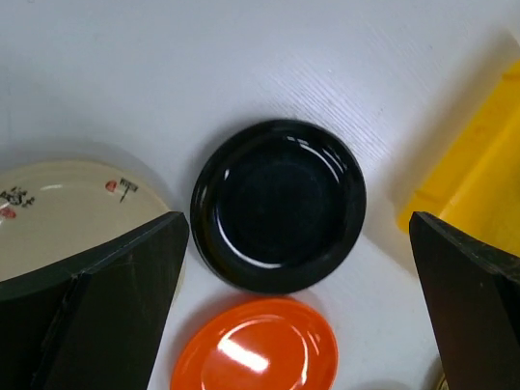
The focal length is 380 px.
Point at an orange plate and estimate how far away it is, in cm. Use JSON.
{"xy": [256, 351], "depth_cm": 34.1}
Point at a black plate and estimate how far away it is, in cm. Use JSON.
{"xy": [278, 205], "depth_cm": 32.1}
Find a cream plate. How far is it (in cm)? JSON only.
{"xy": [58, 216], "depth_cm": 26.6}
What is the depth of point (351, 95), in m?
0.33
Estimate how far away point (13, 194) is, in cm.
25.2
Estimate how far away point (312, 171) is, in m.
0.32
